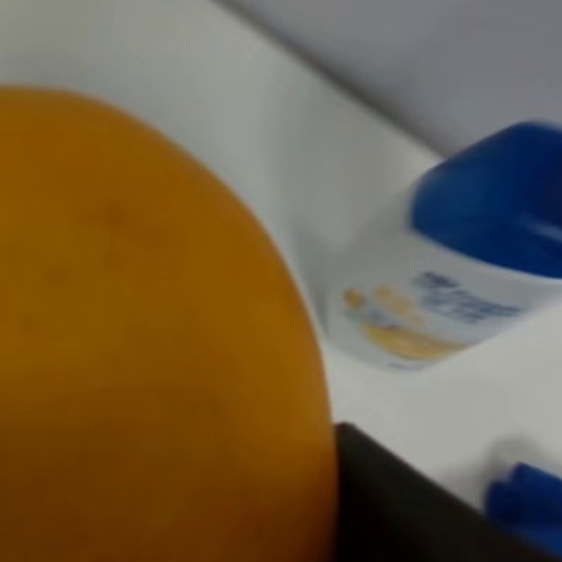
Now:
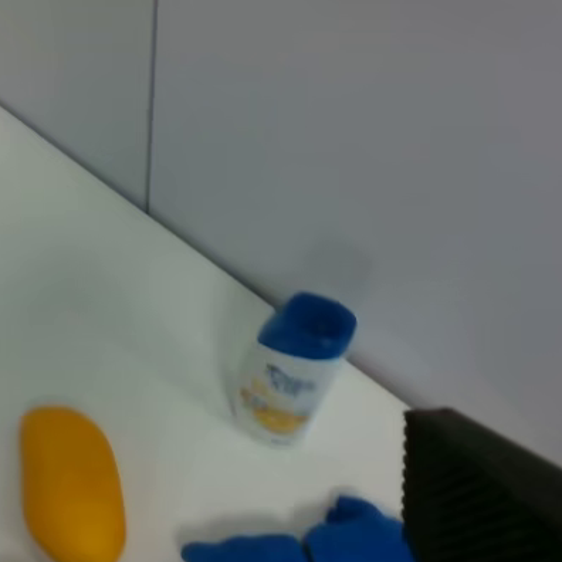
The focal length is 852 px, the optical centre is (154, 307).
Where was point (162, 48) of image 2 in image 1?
out of view
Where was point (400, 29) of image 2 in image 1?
out of view
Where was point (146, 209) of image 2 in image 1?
out of view
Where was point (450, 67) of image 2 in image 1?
out of view
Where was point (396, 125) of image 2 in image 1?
out of view
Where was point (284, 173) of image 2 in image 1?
out of view
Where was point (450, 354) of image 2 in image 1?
out of view
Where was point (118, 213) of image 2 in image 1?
out of view
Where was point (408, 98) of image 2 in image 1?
out of view
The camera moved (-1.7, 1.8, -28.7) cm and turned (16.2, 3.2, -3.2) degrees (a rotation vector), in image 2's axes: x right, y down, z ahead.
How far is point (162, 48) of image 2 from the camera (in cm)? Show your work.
In image 1: out of view, so can't triangulate
Depth by eye ≈ 54.8 cm
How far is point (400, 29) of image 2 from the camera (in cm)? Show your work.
In image 1: out of view, so can't triangulate
Depth by eye ≈ 40.7 cm
